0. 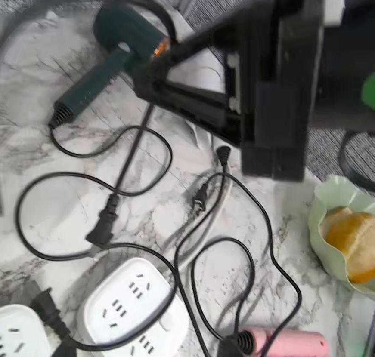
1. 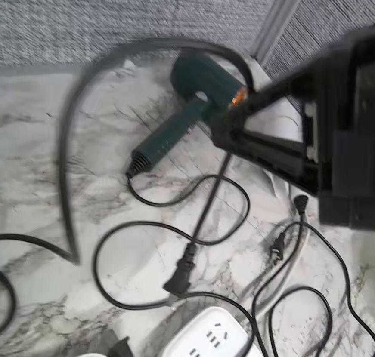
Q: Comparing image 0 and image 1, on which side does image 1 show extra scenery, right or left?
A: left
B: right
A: A
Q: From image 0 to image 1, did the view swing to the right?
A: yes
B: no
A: B
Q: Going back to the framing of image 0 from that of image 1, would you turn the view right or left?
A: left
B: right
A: B
